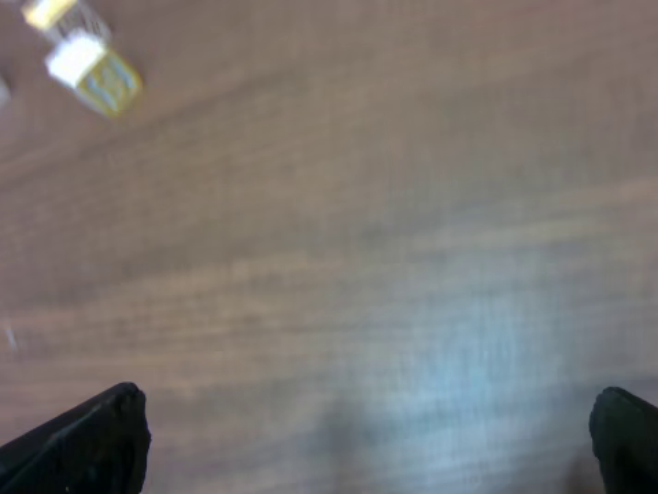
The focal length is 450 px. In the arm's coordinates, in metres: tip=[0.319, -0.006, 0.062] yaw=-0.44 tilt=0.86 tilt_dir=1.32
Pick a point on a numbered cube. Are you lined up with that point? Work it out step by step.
Numbered cube: pixel (87, 66)
Where the gripper would land if lowered straight down: (423, 421)
Gap right in the picture ≈ -0.180 m
Gap up in the picture ≈ 0.183 m
Picture right, in the arm's axes = (cos(yaw), sin(yaw)) = (cos(-0.44), sin(-0.44)) = (0.905, -0.426)
Picture up, in the arm's axes = (-sin(yaw), cos(yaw)) = (0.426, 0.905)
Move = gap right · picture right + gap up · picture up = -0.180 · (0.905, -0.426) + 0.183 · (0.426, 0.905) = (-0.085, 0.242) m
New position = tip + move = (0.319, -0.006) + (-0.085, 0.242) = (0.234, 0.236) m
Length of the move = √((-0.085)² + 0.242²) = 0.256 m
Lined up (within 0.02 m)? 0.256 ≥ 0.02, so no
